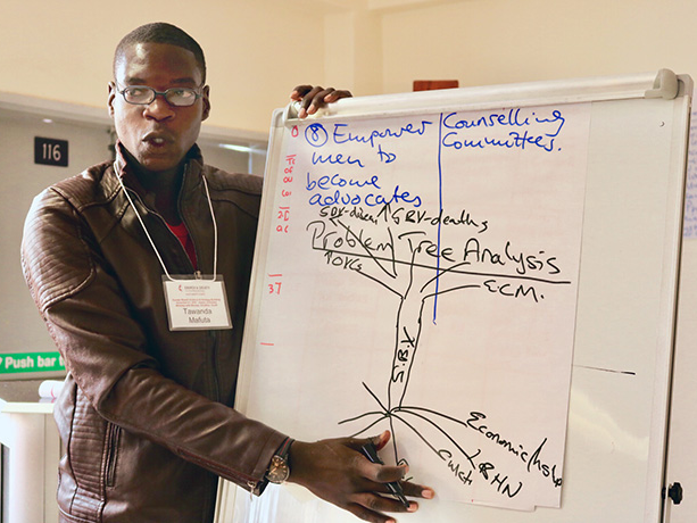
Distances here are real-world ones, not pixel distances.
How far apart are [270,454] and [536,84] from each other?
29.9 inches

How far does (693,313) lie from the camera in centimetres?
285

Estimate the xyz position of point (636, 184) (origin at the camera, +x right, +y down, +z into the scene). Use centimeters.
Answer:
(45, -12, 117)

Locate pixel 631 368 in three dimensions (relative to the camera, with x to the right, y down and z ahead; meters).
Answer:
(0.42, 0.16, 1.14)

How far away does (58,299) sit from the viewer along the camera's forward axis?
1293 millimetres

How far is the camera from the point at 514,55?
3698mm

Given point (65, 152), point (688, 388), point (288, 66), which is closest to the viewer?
point (688, 388)

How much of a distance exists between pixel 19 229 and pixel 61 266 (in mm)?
2210

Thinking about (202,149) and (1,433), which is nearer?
(1,433)

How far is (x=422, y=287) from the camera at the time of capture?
1328mm

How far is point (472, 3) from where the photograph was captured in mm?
3823

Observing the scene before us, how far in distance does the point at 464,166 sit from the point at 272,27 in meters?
2.97

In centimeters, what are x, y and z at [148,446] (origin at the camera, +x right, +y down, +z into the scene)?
(-36, 34, 137)

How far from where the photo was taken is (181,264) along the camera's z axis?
1.45m

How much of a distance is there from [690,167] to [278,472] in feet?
7.34

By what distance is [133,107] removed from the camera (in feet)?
4.63

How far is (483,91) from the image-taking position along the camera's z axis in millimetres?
1333

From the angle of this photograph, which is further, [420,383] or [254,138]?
[254,138]

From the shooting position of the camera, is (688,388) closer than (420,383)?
No

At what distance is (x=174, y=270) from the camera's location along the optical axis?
56.7 inches

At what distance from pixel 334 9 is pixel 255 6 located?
17.5 inches

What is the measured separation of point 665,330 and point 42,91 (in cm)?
278

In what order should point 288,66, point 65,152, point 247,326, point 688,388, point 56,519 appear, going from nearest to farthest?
1. point 247,326
2. point 56,519
3. point 688,388
4. point 65,152
5. point 288,66
